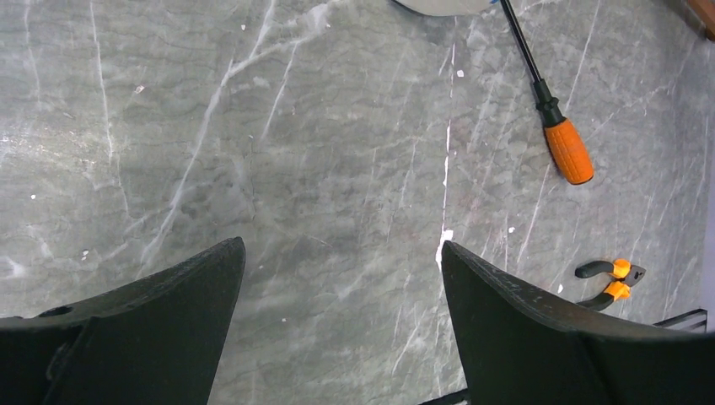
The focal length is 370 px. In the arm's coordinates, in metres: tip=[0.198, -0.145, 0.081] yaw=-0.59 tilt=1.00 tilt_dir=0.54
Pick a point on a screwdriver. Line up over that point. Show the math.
Screwdriver: at (567, 147)
Where the gripper would land: (276, 231)
Offset right in the image: about 0.263 m
Offset up in the image: about 0.066 m
Image right, in the arm's axes = (cos(yaw), sin(yaw)) = (cos(-0.59), sin(-0.59)) = (0.831, -0.556)
Image up, in the arm's axes = (-sin(yaw), cos(yaw)) = (0.556, 0.831)
Move = offset right * image right + offset up * image up = 0.263 * (0.831, -0.556) + 0.066 * (0.556, 0.831) = (0.255, -0.091) m
New position = tip + move = (0.198, -0.145) + (0.255, -0.091) = (0.453, -0.236) m
Length of the move = sqrt(0.255^2 + (-0.091)^2) = 0.271 m
Lined up to begin with (within 0.02 m)? 0.271 >= 0.02, so no
